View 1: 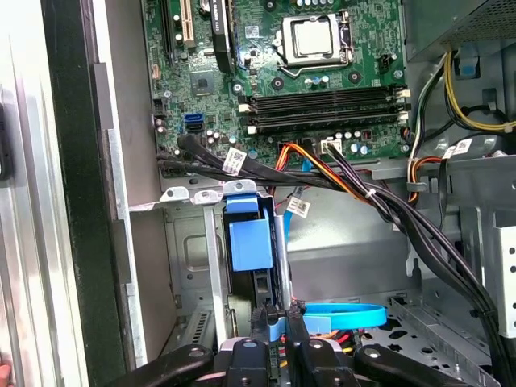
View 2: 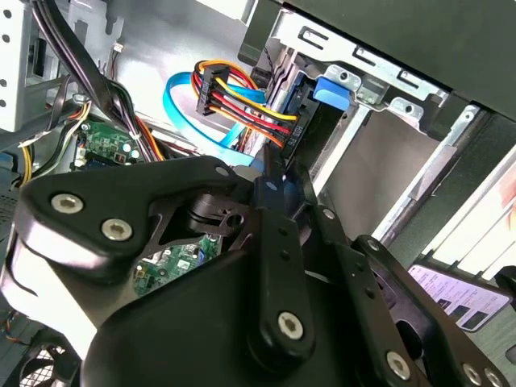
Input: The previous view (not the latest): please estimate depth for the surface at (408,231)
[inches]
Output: Around 9.1 inches
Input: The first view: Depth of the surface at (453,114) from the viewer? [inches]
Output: Around 11.3 inches
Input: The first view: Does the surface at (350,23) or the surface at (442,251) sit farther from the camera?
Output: The surface at (350,23)
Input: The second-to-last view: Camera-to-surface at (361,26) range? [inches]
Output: Around 12.0 inches
